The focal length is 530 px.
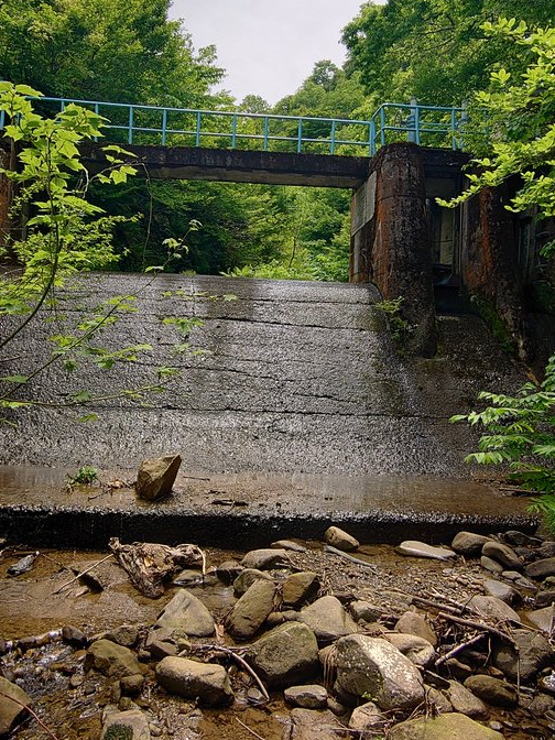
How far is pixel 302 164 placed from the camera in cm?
1098

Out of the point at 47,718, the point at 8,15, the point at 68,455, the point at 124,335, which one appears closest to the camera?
the point at 47,718

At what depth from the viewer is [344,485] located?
4.97m

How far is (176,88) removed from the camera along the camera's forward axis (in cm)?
1517

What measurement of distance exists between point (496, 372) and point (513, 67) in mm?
4802

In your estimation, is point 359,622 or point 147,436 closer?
point 359,622

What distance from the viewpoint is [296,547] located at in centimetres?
373

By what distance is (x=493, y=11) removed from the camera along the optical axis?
25.8 feet

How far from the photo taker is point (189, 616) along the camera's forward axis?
2.72 metres

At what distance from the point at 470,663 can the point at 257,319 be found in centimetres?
623

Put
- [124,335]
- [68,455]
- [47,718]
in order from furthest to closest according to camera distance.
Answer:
1. [124,335]
2. [68,455]
3. [47,718]

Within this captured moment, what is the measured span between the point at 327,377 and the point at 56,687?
5315mm

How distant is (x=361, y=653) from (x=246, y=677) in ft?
1.78

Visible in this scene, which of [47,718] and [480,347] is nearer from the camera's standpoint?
[47,718]

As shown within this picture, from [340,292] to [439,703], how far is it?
7.61 meters

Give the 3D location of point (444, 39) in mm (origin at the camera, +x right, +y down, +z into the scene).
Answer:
(3440, -6964, 11007)

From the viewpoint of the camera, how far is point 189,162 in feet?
35.1

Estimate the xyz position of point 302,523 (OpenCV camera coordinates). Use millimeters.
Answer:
(162, 1115, 3975)

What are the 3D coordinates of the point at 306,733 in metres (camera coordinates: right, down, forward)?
(0.10, 1.38, 2.10)

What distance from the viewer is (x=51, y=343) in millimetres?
6907

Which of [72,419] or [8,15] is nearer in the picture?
[72,419]

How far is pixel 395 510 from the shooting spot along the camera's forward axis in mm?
4238

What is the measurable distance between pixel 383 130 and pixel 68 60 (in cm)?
851
